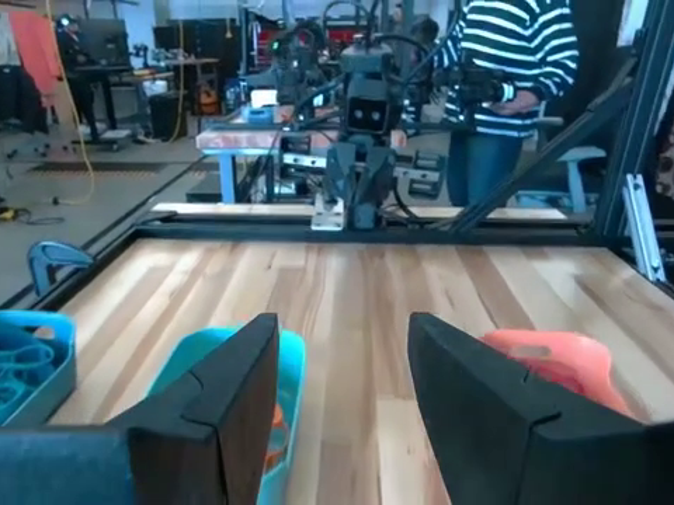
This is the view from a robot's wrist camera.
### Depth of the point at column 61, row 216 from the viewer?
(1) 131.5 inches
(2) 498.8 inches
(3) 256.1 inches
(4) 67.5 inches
(1) 131.5 inches

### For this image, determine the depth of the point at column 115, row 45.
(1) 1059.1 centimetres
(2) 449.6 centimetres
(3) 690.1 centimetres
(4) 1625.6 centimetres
(2) 449.6 centimetres

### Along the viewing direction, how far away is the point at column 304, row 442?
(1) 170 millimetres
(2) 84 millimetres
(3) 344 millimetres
(3) 344 millimetres

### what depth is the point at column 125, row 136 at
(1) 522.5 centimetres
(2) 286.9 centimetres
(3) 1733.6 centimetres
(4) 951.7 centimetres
(1) 522.5 centimetres

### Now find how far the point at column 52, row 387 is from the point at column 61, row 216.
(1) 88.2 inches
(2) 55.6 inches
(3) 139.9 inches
(3) 139.9 inches

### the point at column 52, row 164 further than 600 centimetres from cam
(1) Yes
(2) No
(2) No

